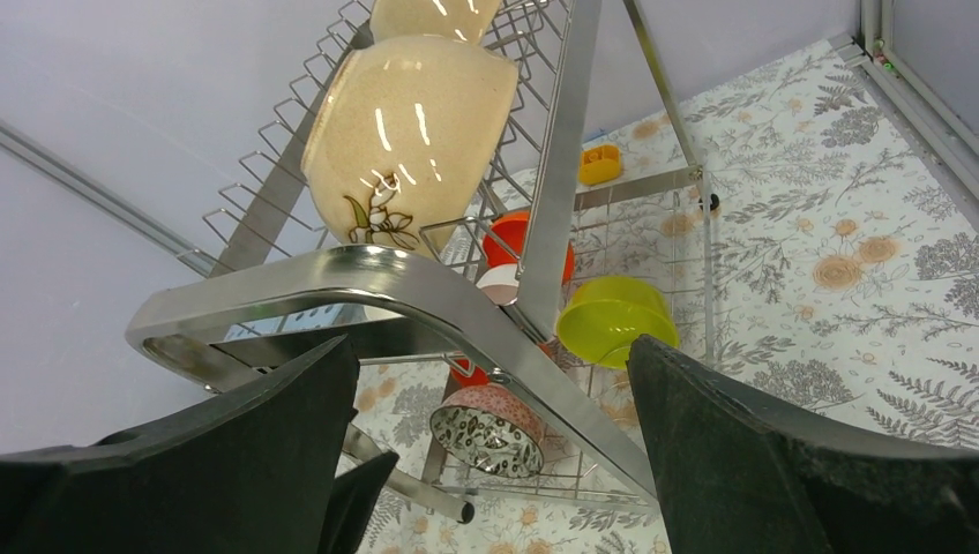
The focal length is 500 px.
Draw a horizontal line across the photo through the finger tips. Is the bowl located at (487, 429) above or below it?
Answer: below
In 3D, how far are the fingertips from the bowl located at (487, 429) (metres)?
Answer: roughly 0.375 metres
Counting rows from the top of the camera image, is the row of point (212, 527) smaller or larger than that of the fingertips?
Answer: larger
